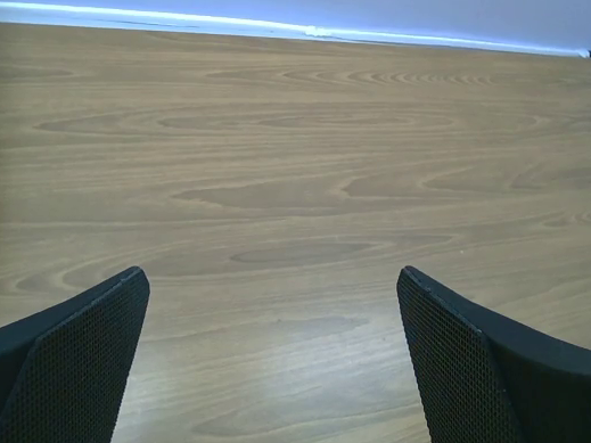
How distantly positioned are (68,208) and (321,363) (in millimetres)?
280

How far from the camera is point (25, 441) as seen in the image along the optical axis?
8.1 centimetres

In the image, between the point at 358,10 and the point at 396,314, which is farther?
the point at 358,10

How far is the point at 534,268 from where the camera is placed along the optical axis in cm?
53.8

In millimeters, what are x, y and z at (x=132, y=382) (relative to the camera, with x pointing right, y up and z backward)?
(-136, -134, -369)

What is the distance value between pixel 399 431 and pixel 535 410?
38.5 centimetres

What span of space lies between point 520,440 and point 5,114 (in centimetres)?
51.7

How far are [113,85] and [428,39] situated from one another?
0.46 m

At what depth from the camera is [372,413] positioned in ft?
1.35

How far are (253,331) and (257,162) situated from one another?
0.19 meters

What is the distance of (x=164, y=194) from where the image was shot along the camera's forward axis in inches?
17.76

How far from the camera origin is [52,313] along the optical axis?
10.1 cm

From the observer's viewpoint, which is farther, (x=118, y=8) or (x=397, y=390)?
(x=118, y=8)

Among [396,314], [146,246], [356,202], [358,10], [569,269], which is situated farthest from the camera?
[358,10]

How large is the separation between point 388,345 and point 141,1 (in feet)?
1.61

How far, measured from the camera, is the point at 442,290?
0.12m

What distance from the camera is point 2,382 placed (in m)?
0.07

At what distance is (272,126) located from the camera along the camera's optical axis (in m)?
0.53

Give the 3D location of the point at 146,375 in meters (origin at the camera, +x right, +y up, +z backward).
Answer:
(-0.126, -0.130, -0.374)

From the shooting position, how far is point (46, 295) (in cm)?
37.9

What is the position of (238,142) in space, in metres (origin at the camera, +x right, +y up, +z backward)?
(-0.064, 0.089, -0.503)

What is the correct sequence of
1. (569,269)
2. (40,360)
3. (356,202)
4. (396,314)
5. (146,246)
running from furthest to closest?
(569,269) > (356,202) > (396,314) > (146,246) > (40,360)
